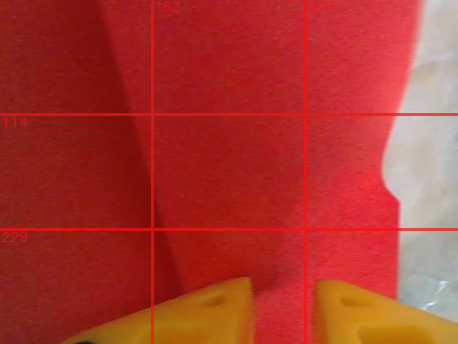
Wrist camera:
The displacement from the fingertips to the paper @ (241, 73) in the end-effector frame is 0.008 meters left, 0.048 meters up and 0.008 meters forward.
